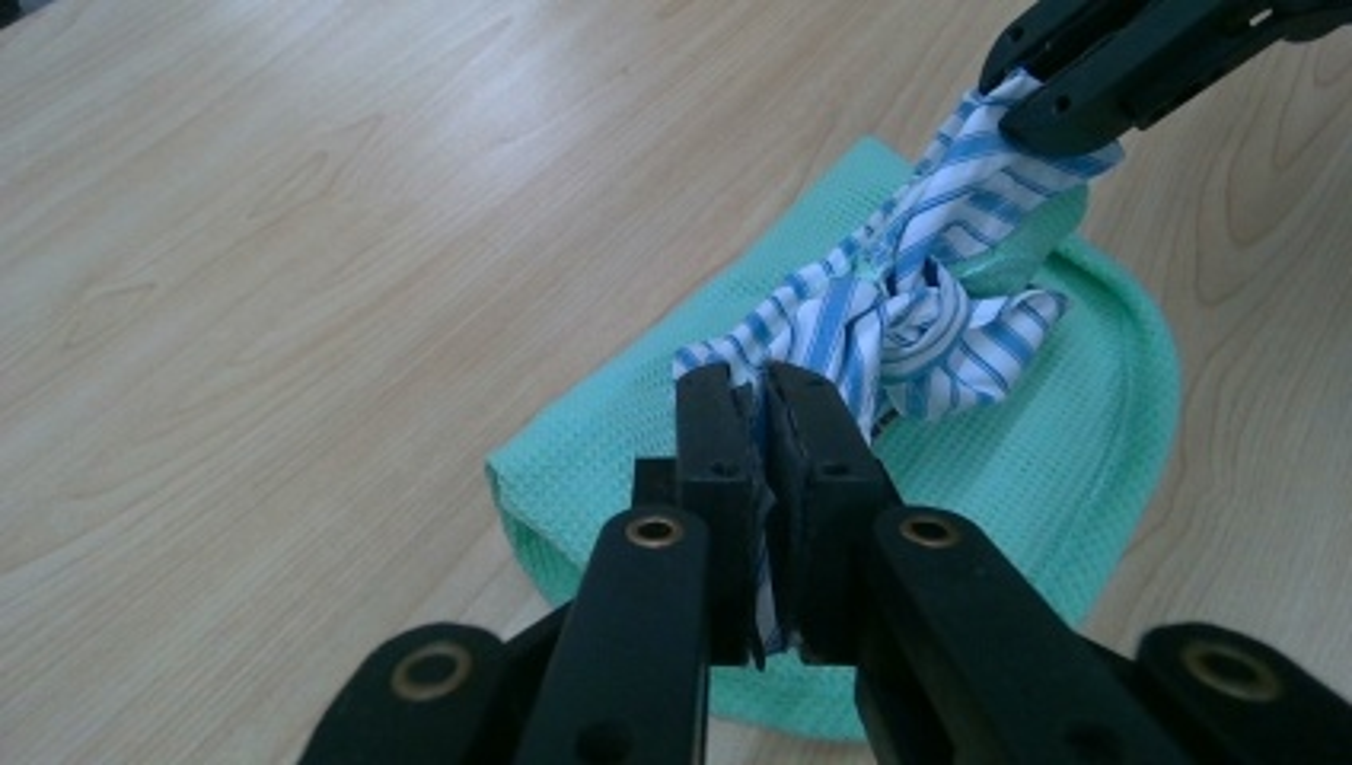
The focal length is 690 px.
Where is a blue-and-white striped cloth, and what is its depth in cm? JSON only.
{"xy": [872, 317], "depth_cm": 14.1}
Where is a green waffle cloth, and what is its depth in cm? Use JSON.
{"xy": [1044, 463], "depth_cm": 17.8}
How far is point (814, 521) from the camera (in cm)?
7.6
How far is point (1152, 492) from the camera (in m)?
0.178
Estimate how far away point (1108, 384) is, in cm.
18.8
